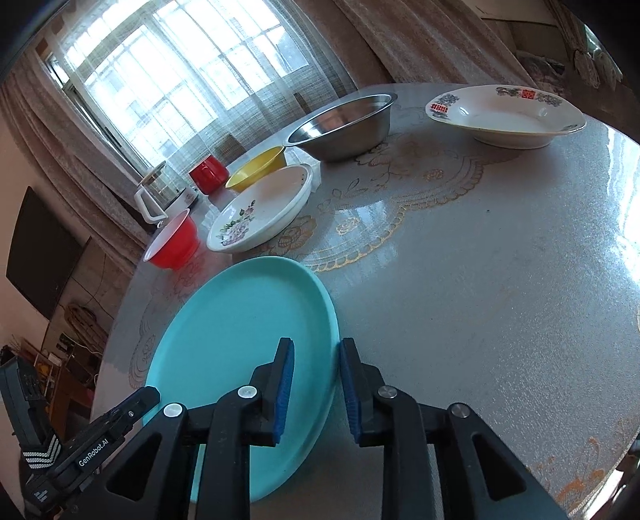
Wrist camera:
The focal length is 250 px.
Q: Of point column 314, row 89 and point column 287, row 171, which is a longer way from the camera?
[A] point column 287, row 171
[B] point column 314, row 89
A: B
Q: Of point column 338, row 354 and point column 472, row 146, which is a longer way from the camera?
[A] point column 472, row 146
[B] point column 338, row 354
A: A
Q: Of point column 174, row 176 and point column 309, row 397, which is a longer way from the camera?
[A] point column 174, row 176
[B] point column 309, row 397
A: A
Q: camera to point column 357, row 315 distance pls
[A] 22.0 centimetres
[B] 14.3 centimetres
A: B
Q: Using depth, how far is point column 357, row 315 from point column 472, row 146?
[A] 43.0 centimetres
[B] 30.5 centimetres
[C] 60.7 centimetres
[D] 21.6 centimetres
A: D
